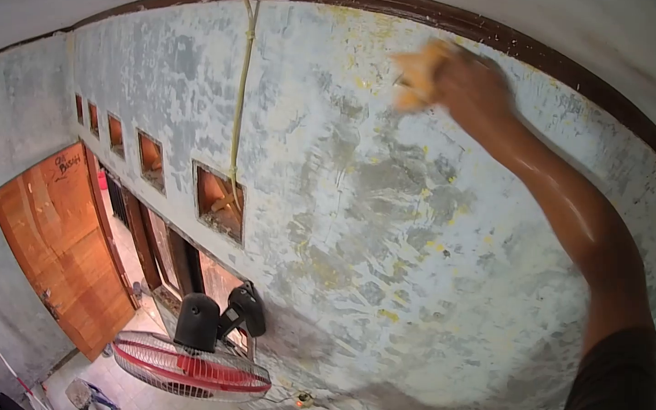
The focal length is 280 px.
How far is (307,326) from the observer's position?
0.74 metres

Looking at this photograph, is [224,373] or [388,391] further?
[388,391]

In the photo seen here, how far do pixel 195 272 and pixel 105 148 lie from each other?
80.5 cm

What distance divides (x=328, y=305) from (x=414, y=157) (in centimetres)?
42.4

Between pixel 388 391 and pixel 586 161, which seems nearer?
pixel 586 161

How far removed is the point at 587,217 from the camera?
20.6 centimetres

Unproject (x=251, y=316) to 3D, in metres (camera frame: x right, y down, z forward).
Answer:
(-0.240, 0.345, 0.803)

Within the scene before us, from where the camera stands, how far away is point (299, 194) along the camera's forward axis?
0.55m

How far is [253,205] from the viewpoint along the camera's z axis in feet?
2.08

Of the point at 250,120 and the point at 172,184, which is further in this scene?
the point at 172,184

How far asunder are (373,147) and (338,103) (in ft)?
0.30

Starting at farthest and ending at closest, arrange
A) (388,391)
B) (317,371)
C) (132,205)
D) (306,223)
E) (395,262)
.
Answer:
(132,205), (317,371), (388,391), (306,223), (395,262)

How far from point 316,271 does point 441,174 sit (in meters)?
0.36

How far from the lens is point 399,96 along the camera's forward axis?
1.248 feet

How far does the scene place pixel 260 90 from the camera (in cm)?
49.0

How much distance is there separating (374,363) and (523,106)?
70.7 cm

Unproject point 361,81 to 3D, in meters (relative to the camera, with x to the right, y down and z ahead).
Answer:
(0.050, -0.188, 0.397)

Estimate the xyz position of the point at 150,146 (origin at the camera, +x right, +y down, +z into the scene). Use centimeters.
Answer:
(-68.9, -22.8, 91.7)

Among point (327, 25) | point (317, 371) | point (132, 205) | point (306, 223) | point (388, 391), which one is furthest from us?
point (132, 205)

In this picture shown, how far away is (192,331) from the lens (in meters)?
0.58

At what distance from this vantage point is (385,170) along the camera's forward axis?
444mm

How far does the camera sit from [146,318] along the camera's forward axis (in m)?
2.47

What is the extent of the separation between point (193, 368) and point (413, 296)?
0.56 metres
